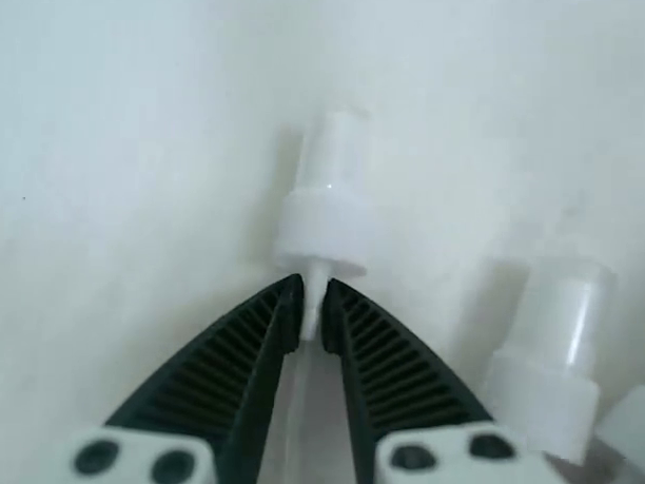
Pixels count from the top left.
Depth-wise, of the spot at [331, 268] and the spot at [113, 475], the nearer is the spot at [113, 475].
The spot at [329, 425] appears at a camera distance of 127 mm.
The picture puts the spot at [359, 440] at a depth of 87 mm.
From the lens, the spot at [458, 354] is about 126 mm away.
Between the spot at [288, 317] and the spot at [193, 476], the one closer to the camera is the spot at [193, 476].
The spot at [113, 475] lies at a distance from the spot at [359, 440] of about 41 mm.
